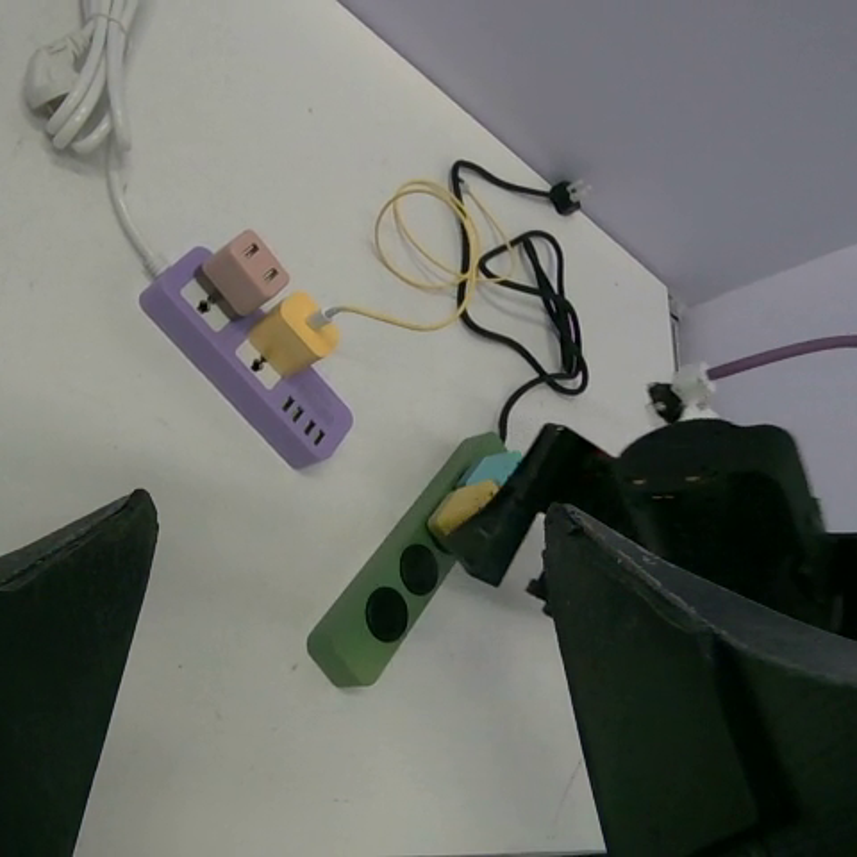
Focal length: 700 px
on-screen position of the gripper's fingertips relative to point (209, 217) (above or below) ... Below
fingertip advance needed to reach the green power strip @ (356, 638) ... 10.4 centimetres
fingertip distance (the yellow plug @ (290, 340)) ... 29.8 centimetres
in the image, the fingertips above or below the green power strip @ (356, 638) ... Above
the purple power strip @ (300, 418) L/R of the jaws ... Left
